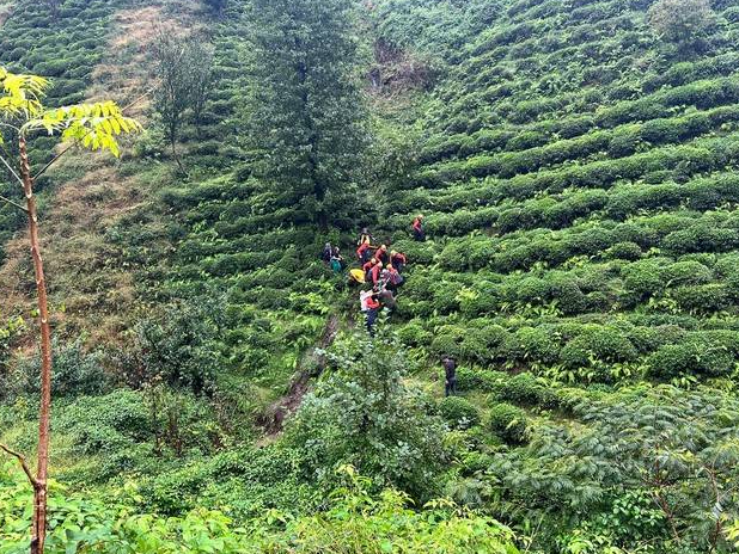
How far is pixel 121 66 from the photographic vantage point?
28076 mm

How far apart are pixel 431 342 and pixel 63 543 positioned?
10351 millimetres

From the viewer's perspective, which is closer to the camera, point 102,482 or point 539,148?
point 102,482

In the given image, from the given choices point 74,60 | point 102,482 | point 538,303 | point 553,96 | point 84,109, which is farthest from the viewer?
point 74,60

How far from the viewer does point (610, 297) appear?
1202 centimetres

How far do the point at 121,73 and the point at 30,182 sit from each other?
29562 mm

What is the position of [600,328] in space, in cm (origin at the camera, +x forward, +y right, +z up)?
(1104, 483, -108)

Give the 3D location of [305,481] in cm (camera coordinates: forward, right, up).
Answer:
(835, -99, -318)

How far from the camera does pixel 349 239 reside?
17927mm

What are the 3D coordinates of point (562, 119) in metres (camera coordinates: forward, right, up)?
(18.94, 7.00, 5.70)

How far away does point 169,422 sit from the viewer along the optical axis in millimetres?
11074

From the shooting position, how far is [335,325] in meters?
15.0

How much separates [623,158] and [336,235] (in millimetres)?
9403

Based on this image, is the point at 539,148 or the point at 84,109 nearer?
the point at 84,109

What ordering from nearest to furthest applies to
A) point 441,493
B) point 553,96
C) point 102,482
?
point 441,493 < point 102,482 < point 553,96

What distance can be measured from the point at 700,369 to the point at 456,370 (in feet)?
15.0

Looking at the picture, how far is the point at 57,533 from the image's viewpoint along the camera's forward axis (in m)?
2.82

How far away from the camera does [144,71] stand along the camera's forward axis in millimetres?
27516

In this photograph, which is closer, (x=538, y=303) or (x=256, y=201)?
(x=538, y=303)

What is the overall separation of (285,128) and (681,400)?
45.0 feet

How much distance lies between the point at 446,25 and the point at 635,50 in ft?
36.7

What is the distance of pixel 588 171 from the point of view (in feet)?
52.6

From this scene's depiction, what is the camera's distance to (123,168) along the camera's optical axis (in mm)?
22472
